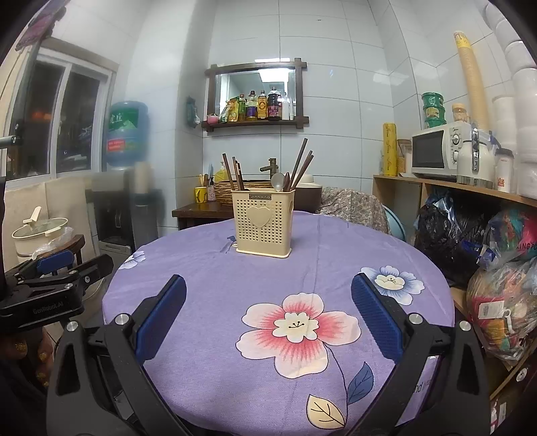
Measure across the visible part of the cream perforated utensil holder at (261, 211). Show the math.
True size ≈ 13.5 cm
Edge pixels: (234, 220), (291, 224)
Size in pixels = √((291 - 234)² + (224 - 220)²) = 57 px
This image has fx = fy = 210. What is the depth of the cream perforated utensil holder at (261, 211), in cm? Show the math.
Distance from the camera = focal length × true size / size in pixels = 210 × 13.5 / 57 = 49.7 cm
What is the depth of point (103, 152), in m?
0.95
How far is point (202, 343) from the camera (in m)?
0.21
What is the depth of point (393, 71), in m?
1.07
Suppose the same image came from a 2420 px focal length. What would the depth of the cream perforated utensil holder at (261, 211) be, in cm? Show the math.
Distance from the camera = focal length × true size / size in pixels = 2420 × 13.5 / 57 = 573.2 cm
